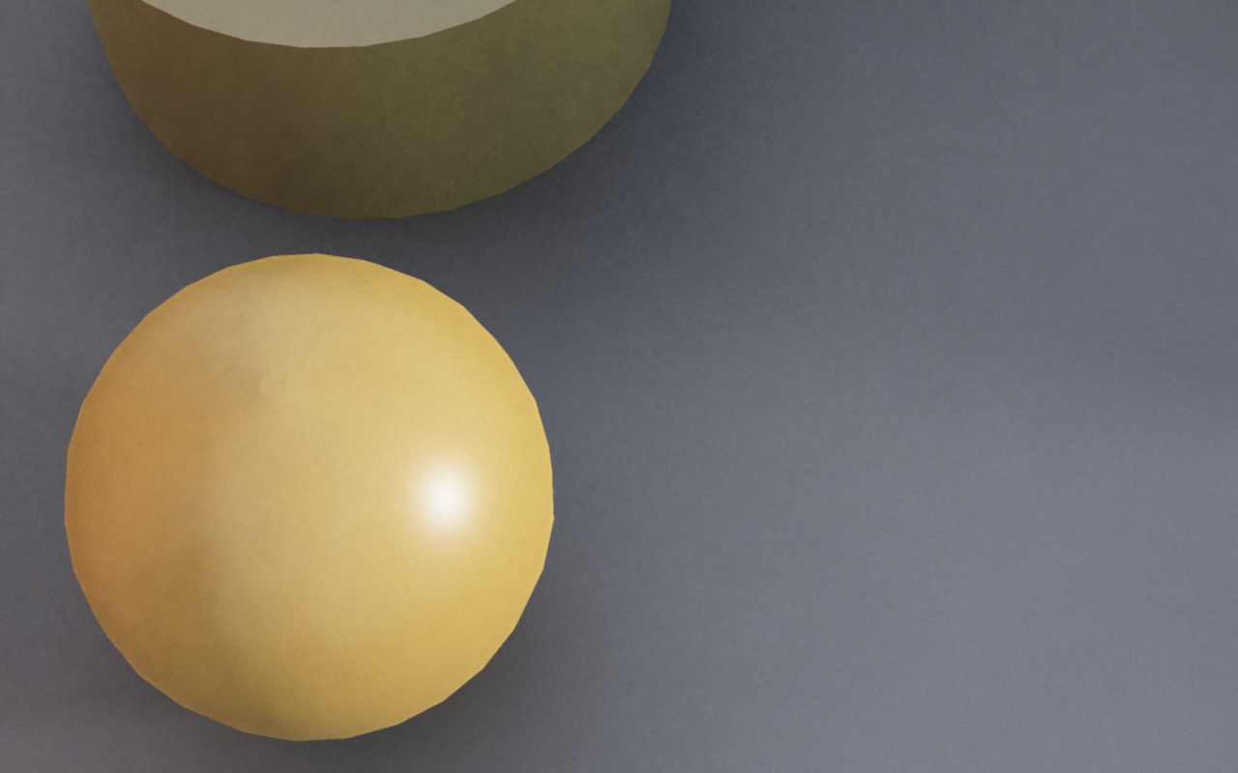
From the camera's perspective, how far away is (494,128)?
382mm

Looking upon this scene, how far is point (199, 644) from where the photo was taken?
31.2 centimetres

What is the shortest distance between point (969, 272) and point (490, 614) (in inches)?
4.30

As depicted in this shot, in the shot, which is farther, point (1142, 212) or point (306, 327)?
point (1142, 212)

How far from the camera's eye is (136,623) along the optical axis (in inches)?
12.45

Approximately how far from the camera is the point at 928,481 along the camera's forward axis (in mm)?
372

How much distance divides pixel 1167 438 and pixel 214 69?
15.5 centimetres

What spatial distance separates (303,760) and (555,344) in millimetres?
77

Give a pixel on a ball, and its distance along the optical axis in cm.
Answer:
(309, 497), 30.5 cm

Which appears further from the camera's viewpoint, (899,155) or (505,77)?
(899,155)

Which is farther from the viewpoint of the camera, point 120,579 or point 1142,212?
point 1142,212

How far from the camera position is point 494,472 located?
318 millimetres

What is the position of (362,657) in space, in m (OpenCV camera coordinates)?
(-0.033, 0.035, 0.313)

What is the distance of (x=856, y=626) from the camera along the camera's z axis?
0.36 meters

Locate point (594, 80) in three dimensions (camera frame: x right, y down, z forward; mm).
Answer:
(-4, -49, 390)

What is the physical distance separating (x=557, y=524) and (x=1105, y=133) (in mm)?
112

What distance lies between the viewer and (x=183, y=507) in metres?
0.31

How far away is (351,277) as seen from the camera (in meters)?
0.32
